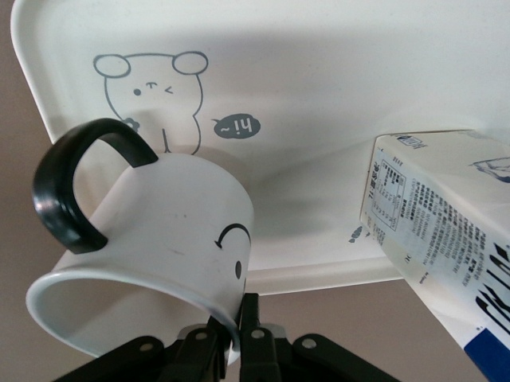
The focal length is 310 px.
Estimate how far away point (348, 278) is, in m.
0.263
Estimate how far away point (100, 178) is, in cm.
19.4
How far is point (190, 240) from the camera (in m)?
0.126
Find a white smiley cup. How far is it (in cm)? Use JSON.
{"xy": [156, 264], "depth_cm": 11.1}
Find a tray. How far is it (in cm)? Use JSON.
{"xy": [276, 91], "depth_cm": 18.1}
